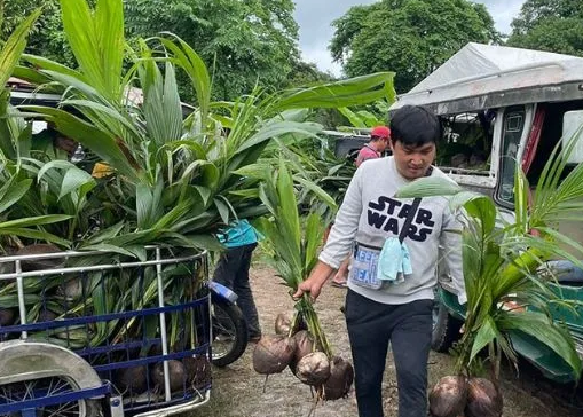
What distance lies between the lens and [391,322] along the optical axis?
274 centimetres

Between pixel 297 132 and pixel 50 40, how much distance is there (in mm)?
9670

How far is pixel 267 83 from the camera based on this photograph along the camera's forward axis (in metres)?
12.3

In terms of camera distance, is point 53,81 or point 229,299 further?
point 229,299

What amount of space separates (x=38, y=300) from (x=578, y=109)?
300 cm

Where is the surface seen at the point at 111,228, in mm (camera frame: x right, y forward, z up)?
(-850, 2984, -95)

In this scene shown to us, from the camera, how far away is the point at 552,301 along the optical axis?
8.57 ft

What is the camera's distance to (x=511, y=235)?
256 centimetres

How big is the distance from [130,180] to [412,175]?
131 cm

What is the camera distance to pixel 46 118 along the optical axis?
9.22ft

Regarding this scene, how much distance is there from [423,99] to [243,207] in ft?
9.76

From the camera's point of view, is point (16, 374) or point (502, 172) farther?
point (502, 172)

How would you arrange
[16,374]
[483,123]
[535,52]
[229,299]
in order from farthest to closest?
[535,52], [483,123], [229,299], [16,374]

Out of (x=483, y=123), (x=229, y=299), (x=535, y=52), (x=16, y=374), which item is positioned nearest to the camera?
(x=16, y=374)

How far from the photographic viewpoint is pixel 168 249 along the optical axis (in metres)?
3.05

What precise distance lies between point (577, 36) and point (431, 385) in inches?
1058

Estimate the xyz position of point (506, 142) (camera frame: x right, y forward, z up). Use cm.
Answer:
(137, 419, 42)

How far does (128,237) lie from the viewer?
287cm

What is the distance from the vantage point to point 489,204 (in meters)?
2.37

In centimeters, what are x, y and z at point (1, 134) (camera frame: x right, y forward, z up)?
(-134, 290, 34)

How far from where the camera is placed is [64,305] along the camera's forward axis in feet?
9.32

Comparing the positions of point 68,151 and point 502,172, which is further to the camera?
point 502,172

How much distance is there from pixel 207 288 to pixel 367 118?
7.14 m
